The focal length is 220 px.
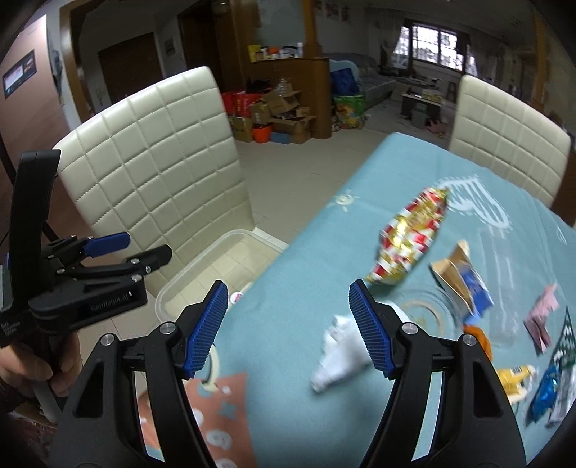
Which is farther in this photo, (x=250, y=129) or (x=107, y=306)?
(x=250, y=129)

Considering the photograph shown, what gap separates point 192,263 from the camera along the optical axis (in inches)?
16.92

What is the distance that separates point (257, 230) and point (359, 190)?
1.493ft

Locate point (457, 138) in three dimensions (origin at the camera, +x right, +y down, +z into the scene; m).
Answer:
(0.450, -0.246, 0.423)

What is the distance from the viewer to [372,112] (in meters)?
2.758

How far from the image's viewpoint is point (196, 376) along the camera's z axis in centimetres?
15.6

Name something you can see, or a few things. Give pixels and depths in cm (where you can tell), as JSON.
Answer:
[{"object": "blue wrapper", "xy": [544, 396]}, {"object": "pink scrap", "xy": [540, 317]}, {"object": "brown-blue carton", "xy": [461, 284], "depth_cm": 16.3}, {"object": "crumpled white tissue", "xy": [338, 353], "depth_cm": 13.2}, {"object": "yellow wrapper", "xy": [515, 378]}, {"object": "red-gold snack wrapper", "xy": [410, 241], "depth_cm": 22.0}]

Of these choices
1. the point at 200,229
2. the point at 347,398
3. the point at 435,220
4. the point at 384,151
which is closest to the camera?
the point at 347,398

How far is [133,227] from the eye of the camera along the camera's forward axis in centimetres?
39.0

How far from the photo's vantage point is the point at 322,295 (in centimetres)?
20.6

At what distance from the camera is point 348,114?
2.174m

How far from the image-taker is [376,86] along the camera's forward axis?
274.3 centimetres

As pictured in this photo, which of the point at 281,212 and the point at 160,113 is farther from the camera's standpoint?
the point at 281,212

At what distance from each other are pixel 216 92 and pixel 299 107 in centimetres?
185.0

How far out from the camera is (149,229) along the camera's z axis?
1.401 ft

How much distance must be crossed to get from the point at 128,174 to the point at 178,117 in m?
0.155

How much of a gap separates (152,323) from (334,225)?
3.707 ft

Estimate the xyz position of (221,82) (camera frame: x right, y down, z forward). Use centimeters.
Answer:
(-95.2, -214.6, 257.8)
